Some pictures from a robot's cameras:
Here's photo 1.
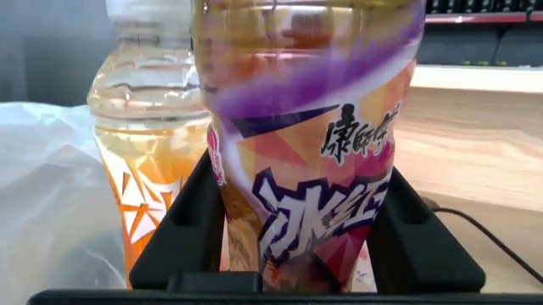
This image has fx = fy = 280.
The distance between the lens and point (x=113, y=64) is 14 cm.
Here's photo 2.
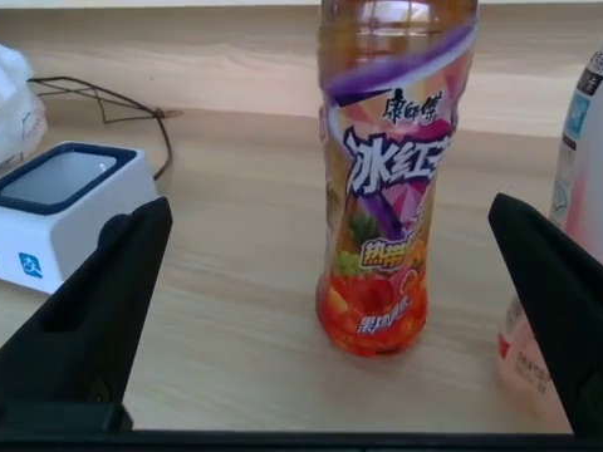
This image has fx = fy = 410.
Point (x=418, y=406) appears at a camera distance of 21 cm.
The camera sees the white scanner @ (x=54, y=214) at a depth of 27 cm.
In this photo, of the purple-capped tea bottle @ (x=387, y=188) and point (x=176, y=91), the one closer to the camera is the purple-capped tea bottle @ (x=387, y=188).
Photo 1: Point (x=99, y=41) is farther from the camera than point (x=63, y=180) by 17 cm.
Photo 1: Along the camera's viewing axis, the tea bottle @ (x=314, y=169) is 7 cm out.
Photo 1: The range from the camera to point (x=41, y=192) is 19 cm.
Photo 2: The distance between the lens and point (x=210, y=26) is 61 cm.
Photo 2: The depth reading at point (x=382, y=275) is 20 cm.
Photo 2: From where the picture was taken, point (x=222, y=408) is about 21 cm away.
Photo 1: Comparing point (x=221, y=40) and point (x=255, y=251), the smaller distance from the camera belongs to point (x=221, y=40).
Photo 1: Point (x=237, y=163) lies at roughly 8 cm from the camera.
